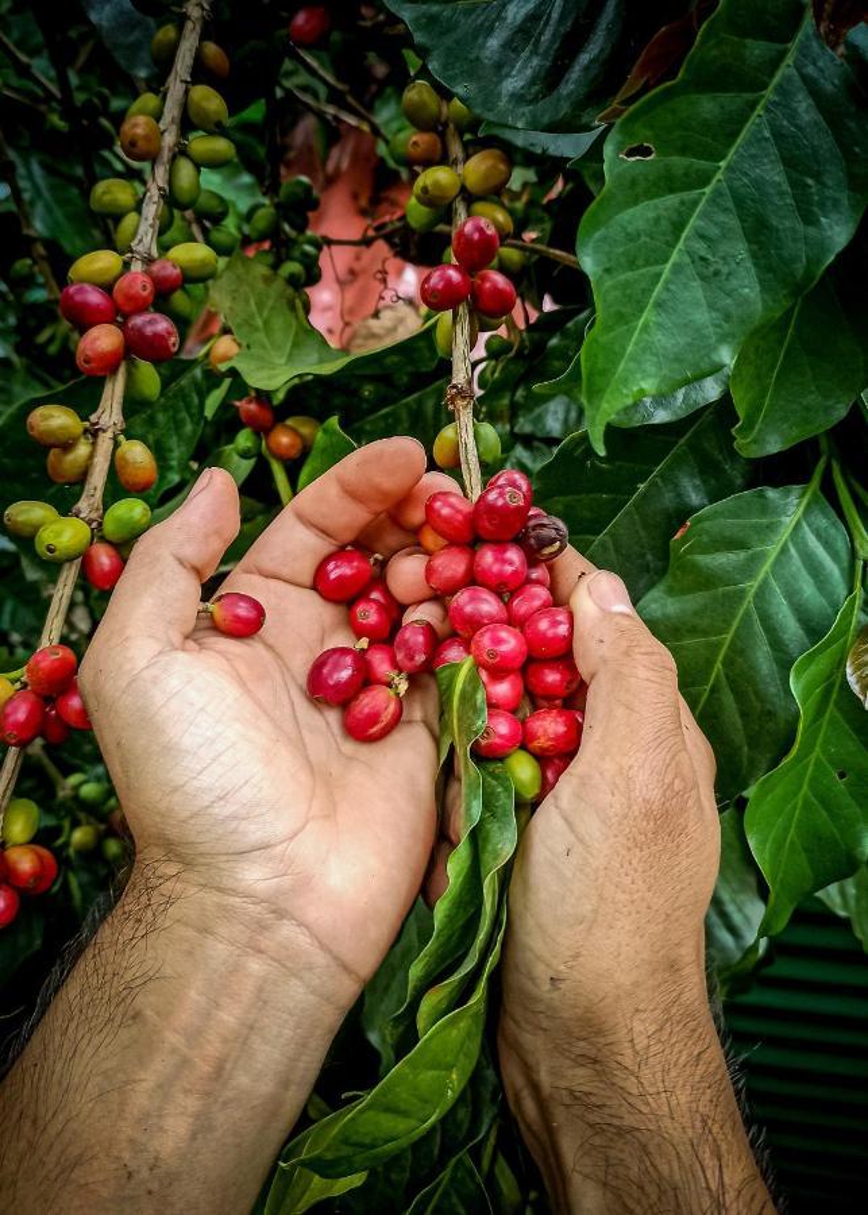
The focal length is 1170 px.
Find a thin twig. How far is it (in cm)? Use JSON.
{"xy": [462, 353], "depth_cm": 32.8}
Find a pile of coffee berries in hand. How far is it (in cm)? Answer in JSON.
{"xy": [478, 623], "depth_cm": 31.4}
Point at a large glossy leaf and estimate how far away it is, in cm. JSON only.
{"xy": [751, 616], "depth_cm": 33.2}
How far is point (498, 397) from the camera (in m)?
0.41
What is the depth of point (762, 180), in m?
0.28
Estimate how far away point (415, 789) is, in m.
0.35
